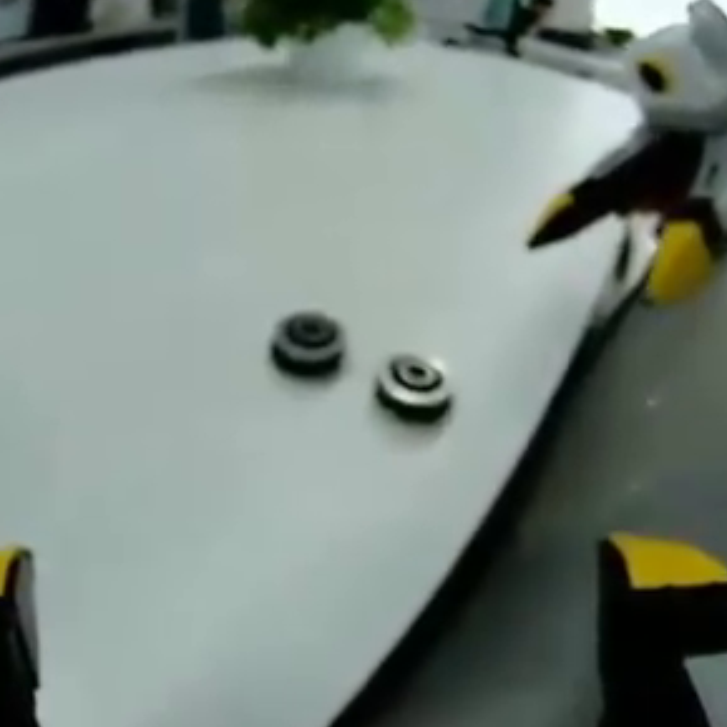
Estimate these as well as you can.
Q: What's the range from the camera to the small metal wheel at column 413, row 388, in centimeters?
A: 27.5cm from the camera.
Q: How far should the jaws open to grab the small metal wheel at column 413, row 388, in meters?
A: Probably around 0.042m.
